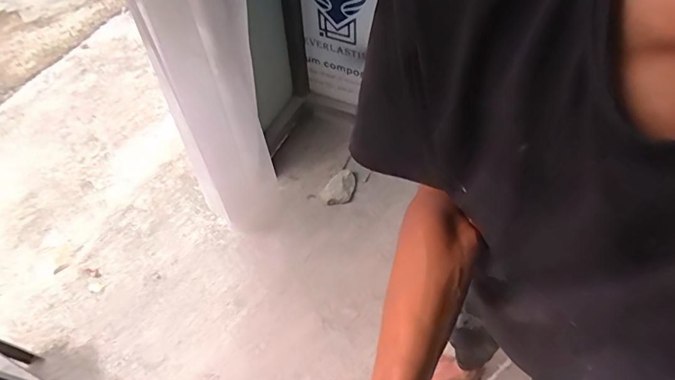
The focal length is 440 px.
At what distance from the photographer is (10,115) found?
2155 mm

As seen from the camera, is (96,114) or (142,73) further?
(142,73)

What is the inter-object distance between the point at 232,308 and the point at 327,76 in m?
0.961

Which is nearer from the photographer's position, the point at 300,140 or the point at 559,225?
the point at 559,225

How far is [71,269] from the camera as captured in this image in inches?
64.85

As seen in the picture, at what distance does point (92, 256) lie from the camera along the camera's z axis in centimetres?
168.1

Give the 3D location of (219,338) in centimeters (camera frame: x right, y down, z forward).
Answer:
(-38.9, 49.0, 145.0)

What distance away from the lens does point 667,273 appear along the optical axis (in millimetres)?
229

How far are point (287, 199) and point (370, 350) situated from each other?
654 millimetres

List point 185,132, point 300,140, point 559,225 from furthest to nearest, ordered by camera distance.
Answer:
point 300,140 → point 185,132 → point 559,225

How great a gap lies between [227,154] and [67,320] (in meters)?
0.907

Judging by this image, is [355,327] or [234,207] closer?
[234,207]

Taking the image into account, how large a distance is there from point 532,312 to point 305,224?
132.5cm

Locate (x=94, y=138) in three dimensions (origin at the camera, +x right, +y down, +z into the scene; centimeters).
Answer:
(-112.1, -23.9, 203.1)

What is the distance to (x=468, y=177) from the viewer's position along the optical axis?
311 millimetres

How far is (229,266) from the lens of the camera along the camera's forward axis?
1.600m

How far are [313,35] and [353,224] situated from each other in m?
0.745

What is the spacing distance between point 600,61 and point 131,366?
5.130 feet

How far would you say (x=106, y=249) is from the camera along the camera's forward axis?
169.0 centimetres

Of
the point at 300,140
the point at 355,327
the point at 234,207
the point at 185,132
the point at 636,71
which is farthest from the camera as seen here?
the point at 300,140

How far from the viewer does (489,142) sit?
0.266 meters

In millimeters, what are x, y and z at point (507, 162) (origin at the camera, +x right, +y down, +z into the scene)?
(102, -16, 264)

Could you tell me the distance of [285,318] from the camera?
1489 mm
